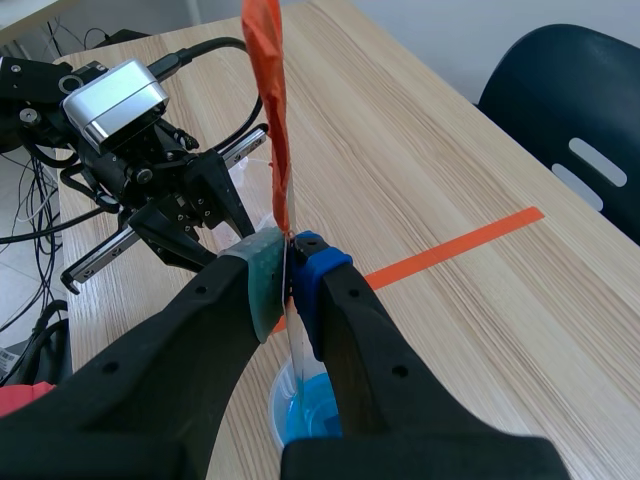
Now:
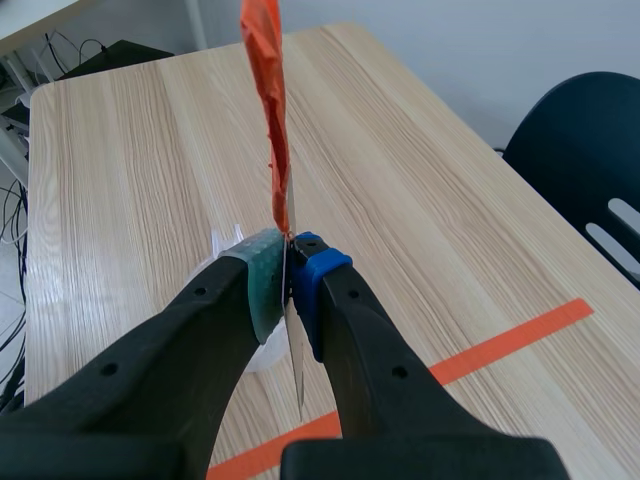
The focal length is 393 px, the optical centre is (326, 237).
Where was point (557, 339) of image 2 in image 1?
[512, 237]
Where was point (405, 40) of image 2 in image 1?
[388, 15]
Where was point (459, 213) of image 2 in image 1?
[431, 146]
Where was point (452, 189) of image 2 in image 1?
[425, 128]
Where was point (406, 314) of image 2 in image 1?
[385, 222]
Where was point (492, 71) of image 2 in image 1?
[469, 40]
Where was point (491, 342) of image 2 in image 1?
[456, 240]
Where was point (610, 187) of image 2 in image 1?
[571, 127]
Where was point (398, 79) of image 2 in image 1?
[378, 42]
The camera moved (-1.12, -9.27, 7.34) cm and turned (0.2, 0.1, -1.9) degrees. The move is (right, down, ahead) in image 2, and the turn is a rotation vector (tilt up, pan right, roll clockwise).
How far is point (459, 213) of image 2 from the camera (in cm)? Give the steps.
In image 1: (431, 146)
Lens distortion: small
With the camera's turn undone = (431, 146) rotated by (-0.2, -0.1, 1.9) degrees = (433, 151)
Disparity in y = 151 - 213 = -62 px
Pixels from centre = 151 - 237 = -86 px
Depth = (focal length * move down - pixels from centre * move ahead) / disparity = (393 * (-9.27) - (-86) * 7.34) / (-62) = (-3643.11 - (-631.24)) / (-62) = -3011.87 / (-62) = 48.6 cm
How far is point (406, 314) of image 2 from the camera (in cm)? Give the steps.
In image 1: (385, 222)
Lens distortion: small
With the camera's turn undone = (385, 222) rotated by (-0.2, -0.1, 1.9) degrees = (385, 225)
Disparity in y = 225 - 314 = -89 px
Pixels from centre = 225 - 237 = -12 px
Depth = (focal length * move down - pixels from centre * move ahead) / disparity = (393 * (-9.27) - (-12) * 7.34) / (-89) = (-3643.11 - (-88.08)) / (-89) = -3555.03 / (-89) = 39.9 cm
